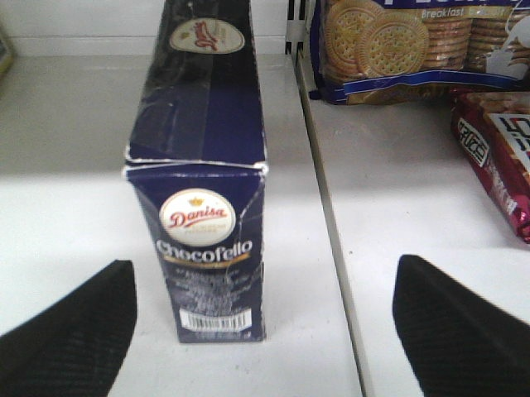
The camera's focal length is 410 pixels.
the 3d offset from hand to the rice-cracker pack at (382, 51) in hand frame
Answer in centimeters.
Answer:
Right: 9.2 cm, up: 5.4 cm, forward: 22.7 cm.
